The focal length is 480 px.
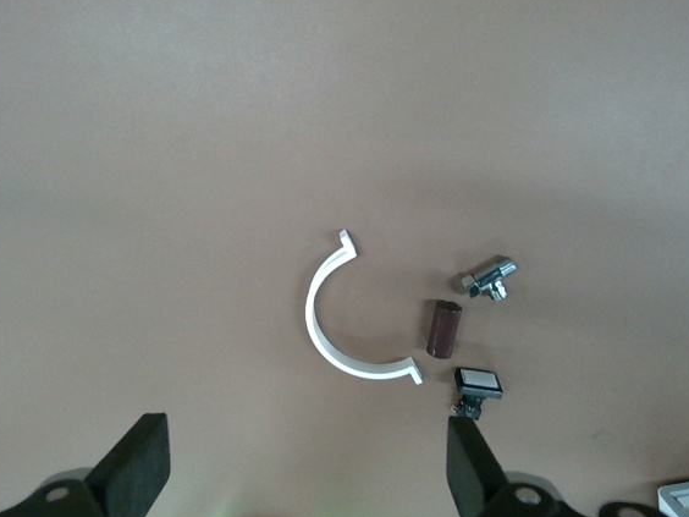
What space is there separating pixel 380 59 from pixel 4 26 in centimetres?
38.0

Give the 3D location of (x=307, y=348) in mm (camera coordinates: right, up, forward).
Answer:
(-45, -109, 568)

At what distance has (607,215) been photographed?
1.682 ft

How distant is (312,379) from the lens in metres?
0.580

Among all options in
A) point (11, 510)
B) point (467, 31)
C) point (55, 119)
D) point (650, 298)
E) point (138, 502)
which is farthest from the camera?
point (650, 298)

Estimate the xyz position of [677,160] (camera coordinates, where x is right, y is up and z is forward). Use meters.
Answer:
(0.346, 0.102, 0.494)

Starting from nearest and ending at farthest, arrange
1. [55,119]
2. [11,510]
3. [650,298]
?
[11,510] < [55,119] < [650,298]

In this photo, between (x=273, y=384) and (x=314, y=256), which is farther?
(x=273, y=384)

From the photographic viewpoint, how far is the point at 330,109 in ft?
1.599

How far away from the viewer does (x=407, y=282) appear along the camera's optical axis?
0.540 m

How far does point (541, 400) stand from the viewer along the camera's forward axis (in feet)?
1.908

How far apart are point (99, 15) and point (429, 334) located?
486mm

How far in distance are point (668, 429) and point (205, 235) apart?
2.010 ft

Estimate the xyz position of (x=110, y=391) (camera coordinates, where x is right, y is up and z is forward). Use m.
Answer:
(-0.298, -0.169, 0.592)

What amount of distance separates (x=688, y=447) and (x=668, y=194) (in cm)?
33.2

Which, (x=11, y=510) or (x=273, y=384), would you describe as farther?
(x=273, y=384)

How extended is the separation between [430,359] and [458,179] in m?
0.216

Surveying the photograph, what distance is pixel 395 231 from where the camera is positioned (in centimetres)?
52.3

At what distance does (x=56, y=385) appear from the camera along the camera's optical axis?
0.591 metres

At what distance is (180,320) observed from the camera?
1.840 feet

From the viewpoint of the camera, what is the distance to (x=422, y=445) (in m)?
0.604

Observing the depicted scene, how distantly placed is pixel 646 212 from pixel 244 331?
1.535 feet
